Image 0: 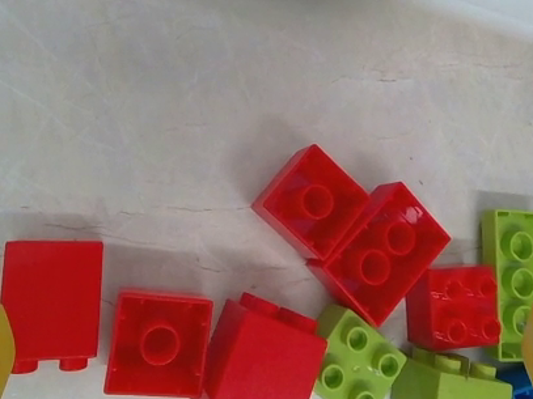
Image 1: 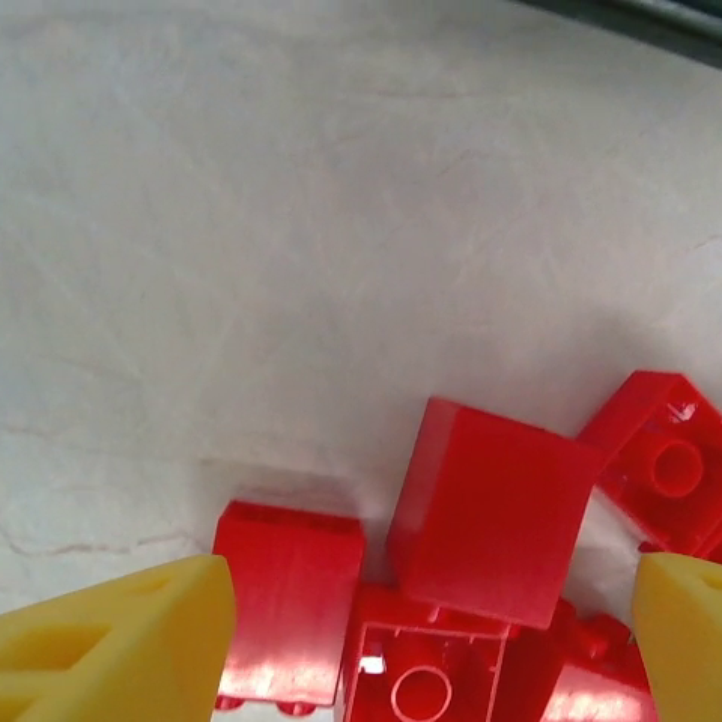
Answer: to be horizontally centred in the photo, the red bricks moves left.
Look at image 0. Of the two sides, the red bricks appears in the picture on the left.
